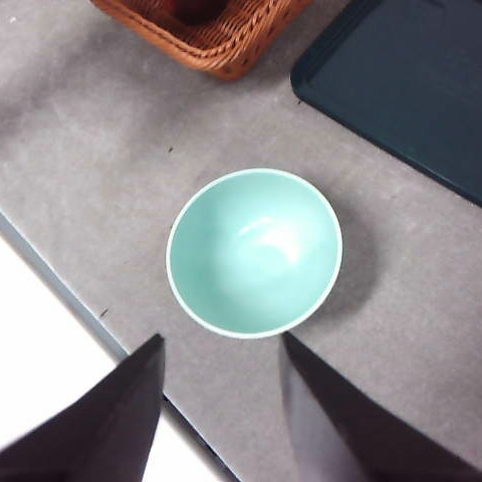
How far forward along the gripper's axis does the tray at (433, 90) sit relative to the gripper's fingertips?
I'd say 27.2cm.
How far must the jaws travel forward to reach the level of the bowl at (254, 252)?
Approx. 22.5cm.
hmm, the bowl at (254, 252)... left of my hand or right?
From what I can see, right.
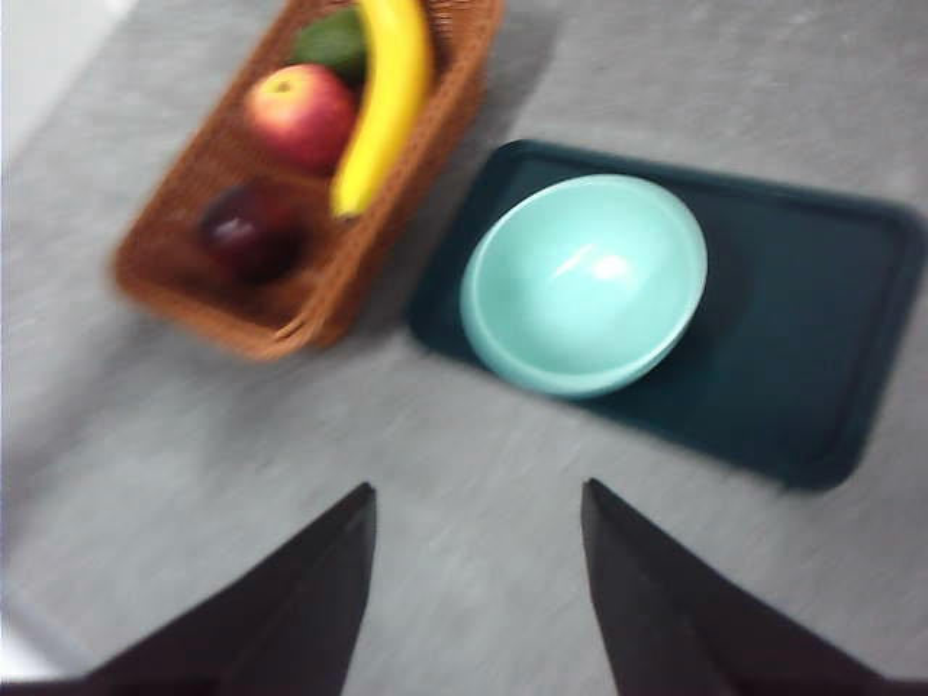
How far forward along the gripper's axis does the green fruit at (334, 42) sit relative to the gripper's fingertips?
I'd say 42.0cm.
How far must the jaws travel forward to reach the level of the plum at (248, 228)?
Approx. 32.6cm.
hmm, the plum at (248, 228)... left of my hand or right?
From what I can see, left.
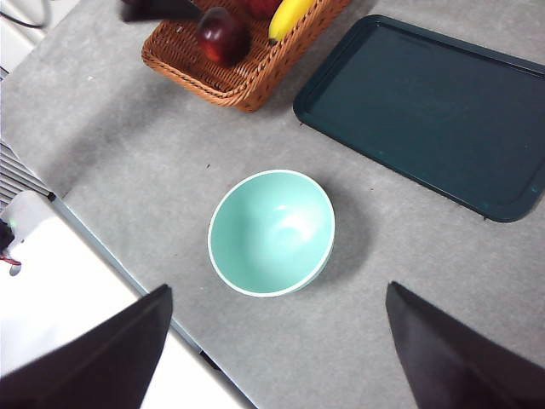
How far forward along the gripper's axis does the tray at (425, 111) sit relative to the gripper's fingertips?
I'd say 30.0cm.
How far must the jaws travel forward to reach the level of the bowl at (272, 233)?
Approx. 25.6cm.
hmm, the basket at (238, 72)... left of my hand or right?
From what I can see, left.
